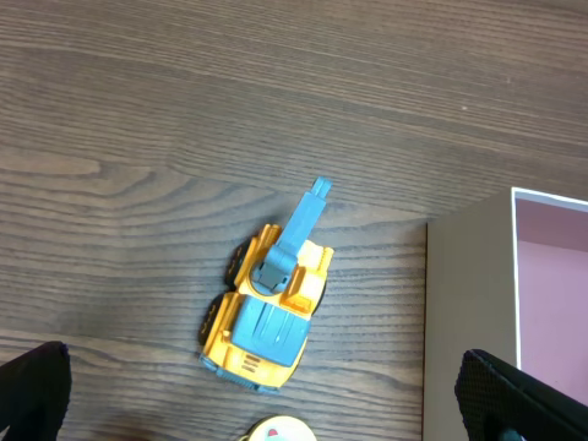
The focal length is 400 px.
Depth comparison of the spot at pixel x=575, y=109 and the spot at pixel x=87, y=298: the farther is the spot at pixel x=575, y=109.
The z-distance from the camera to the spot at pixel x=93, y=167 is 278 mm.
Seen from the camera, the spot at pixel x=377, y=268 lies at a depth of 313 mm.
